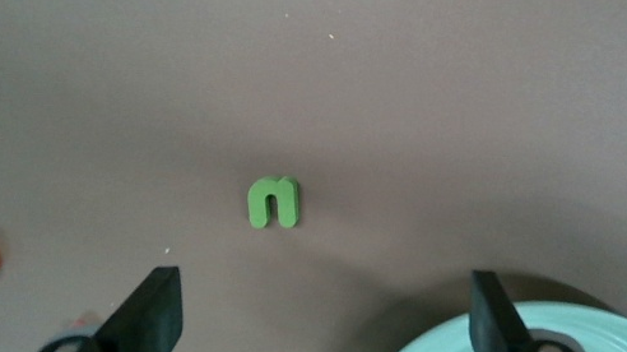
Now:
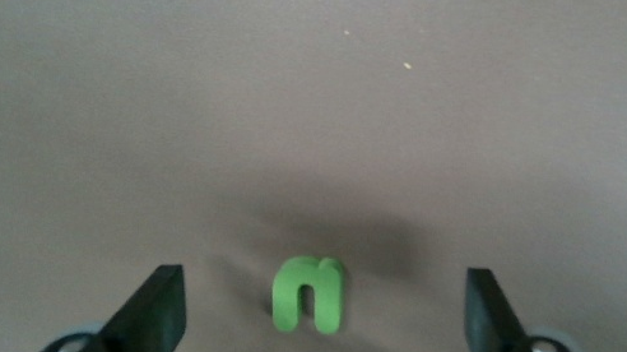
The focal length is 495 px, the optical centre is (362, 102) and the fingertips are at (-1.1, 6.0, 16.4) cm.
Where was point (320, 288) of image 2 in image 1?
[281, 196]
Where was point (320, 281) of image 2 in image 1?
[280, 191]
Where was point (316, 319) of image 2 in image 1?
[279, 218]
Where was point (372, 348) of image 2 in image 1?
[321, 237]
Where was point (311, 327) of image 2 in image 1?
[276, 223]
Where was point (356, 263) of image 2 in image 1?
[307, 179]
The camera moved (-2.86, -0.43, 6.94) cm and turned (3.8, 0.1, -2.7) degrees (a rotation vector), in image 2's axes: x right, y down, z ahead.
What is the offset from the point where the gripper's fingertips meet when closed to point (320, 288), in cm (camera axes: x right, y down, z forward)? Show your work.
Same point in image 1: (281, 196)
Lens distortion: small
With the camera's turn undone = (281, 196) rotated by (-3.8, -0.1, 2.7) degrees = (274, 226)
Parallax in y = 226 - 288 = -62 px
Pixels from centre = 226 - 102 = 124 px
Depth = (focal length · move down - pixels from centre · move ahead) / parallax = (495 · (-0.43) - 124 · 6.94) / (-62) = (-212.85 - 860.56) / (-62) = -1073.41 / (-62) = 17.3 cm
Right of the camera = (x - centre x) · depth / focal length = (320 - 362) · 17.3 / 495 = -1.5 cm
Down from the camera = (y - centre y) · depth / focal length = (288 - 102) · 17.3 / 495 = 6.5 cm
From the fingertips = (right, down, depth) - fingertips = (-1.5, 6.5, 17.3) - (-1.1, 6.0, 16.4) = (-0.4, 0.5, 0.9) cm
Would closing now pinch that exact spot? maybe
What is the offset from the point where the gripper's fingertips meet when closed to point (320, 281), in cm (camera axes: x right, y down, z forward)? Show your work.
Same point in image 1: (280, 191)
Lens distortion: small
With the camera's turn undone = (280, 191) rotated by (-3.8, -0.1, 2.7) degrees = (273, 221)
Parallax in y = 221 - 281 = -60 px
Pixels from centre = 221 - 102 = 119 px
Depth = (focal length · move down - pixels from centre · move ahead) / parallax = (495 · (-0.43) - 119 · 6.94) / (-60) = (-212.85 - 825.86) / (-60) = -1038.71 / (-60) = 17.3 cm
Right of the camera = (x - centre x) · depth / focal length = (320 - 362) · 17.3 / 495 = -1.5 cm
Down from the camera = (y - centre y) · depth / focal length = (281 - 102) · 17.3 / 495 = 6.3 cm
From the fingertips = (right, down, depth) - fingertips = (-1.5, 6.3, 17.3) - (-1.1, 6.0, 16.4) = (-0.4, 0.3, 0.9) cm
Would closing now pinch that exact spot? maybe
